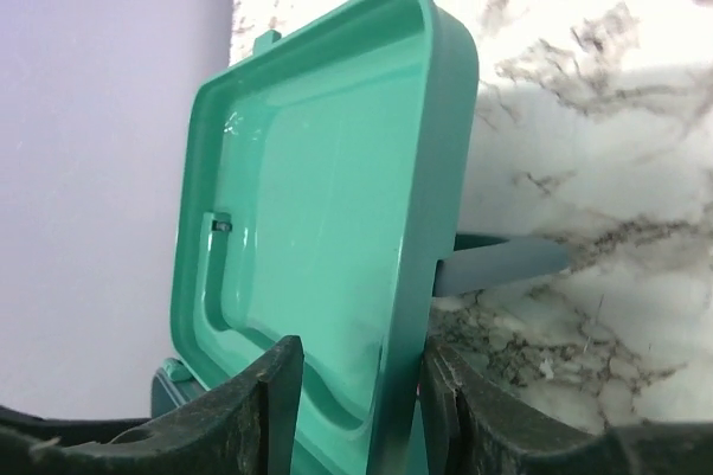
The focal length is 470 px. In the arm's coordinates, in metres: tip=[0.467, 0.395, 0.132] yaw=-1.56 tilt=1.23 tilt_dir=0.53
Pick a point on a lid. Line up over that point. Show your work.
Lid: at (327, 147)
Where the gripper would land: (552, 336)
Error right in the image ≈ -0.040 m
Error up in the image ≈ 0.079 m
Image right, in the arm's axes = (cos(yaw), sin(yaw)) = (cos(-1.56), sin(-1.56)) = (0.011, -1.000)
Image up, in the arm's axes = (-sin(yaw), cos(yaw)) = (1.000, 0.011)
Move = error right · image right + error up · image up = -0.040 · (0.011, -1.000) + 0.079 · (1.000, 0.011) = (0.079, 0.041) m
Target = tip + move = (0.467, 0.395) + (0.079, 0.041) = (0.546, 0.436) m
Distance to move = √(0.079² + 0.041²) = 0.089 m
Already lined up (within 0.02 m)? 0.089 ≥ 0.02, so no
